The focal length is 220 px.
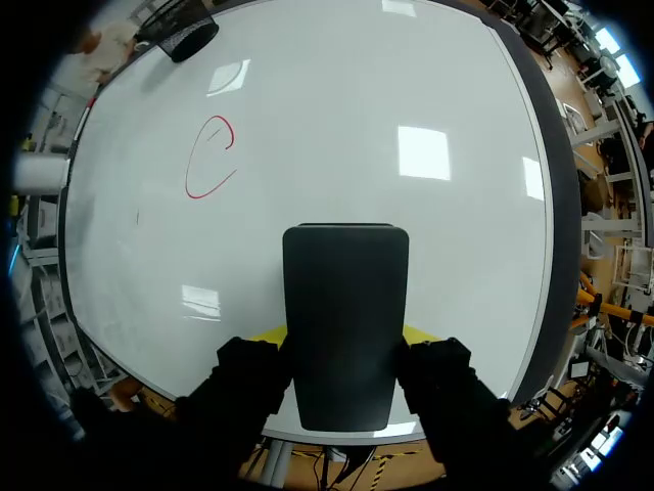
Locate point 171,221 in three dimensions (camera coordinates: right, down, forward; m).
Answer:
(-0.159, -0.023, 0.156)

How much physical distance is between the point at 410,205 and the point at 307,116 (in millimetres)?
107

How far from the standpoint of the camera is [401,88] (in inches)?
5.70

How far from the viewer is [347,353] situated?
0.08 meters

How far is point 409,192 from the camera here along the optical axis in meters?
0.15

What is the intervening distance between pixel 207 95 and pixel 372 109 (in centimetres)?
16.7

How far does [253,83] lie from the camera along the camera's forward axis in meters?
0.15

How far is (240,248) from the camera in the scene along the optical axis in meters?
0.16

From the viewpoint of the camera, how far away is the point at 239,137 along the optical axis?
0.15m

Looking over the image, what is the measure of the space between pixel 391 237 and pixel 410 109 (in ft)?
0.44

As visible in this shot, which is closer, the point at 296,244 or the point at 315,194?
the point at 296,244

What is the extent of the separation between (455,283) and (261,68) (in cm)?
26.5

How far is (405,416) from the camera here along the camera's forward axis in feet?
0.53

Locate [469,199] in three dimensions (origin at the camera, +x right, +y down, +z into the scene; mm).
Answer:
(105, -37, 148)

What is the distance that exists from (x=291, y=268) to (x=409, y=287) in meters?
0.10

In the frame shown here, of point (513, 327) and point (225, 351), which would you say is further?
point (513, 327)

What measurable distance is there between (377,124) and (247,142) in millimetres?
106

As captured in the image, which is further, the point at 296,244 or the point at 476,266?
the point at 476,266

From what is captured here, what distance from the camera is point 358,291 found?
80mm

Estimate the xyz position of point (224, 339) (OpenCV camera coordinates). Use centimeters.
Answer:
(-10.4, 8.4, 16.1)

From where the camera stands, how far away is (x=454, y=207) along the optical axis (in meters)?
0.15
